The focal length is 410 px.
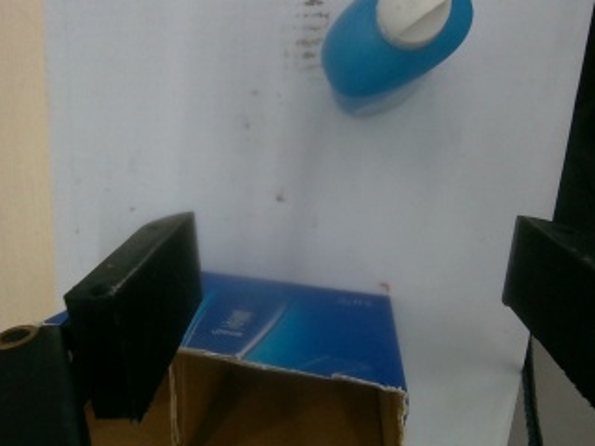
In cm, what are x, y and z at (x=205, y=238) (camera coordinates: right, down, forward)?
(-9.4, 1.6, 41.8)

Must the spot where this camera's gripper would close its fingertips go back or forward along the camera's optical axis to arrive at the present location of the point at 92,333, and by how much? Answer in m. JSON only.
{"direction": "back", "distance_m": 0.042}

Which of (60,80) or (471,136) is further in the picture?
(60,80)

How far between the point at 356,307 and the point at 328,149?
149 mm

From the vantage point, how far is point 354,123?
37.5 centimetres

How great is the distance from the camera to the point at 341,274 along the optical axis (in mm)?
403

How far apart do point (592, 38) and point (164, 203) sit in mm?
506

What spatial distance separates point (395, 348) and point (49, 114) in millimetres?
403

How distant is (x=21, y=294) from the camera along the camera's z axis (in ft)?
1.559

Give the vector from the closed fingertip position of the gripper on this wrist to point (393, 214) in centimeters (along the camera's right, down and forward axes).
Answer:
(7.8, -1.6, 27.2)

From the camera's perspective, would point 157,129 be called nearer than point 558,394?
Yes

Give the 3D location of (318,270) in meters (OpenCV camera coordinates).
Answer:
(0.022, 0.048, 0.406)

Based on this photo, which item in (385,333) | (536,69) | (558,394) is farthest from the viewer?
(558,394)

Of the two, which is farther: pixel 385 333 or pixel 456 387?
pixel 456 387

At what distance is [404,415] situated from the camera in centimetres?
24.4

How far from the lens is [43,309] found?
47.2 cm

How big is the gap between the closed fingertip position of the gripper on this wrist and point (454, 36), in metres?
0.150

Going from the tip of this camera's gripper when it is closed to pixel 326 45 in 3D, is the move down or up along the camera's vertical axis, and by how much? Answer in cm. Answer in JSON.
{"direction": "up", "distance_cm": 10.9}

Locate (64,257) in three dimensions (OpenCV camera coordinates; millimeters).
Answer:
(-254, 37, 447)

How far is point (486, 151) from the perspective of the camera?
0.362 metres

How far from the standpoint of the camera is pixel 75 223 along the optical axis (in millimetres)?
437

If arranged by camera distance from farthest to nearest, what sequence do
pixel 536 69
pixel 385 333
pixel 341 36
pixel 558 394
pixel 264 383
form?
pixel 558 394 → pixel 264 383 → pixel 536 69 → pixel 385 333 → pixel 341 36

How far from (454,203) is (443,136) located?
6.3 centimetres

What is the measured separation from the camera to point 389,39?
190mm

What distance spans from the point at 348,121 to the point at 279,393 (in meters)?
0.267

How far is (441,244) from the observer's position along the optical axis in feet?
1.258

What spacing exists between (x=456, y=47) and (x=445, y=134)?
167 millimetres
